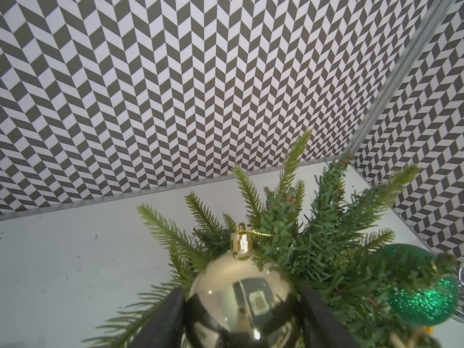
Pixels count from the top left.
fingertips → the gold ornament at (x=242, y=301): 0.7in
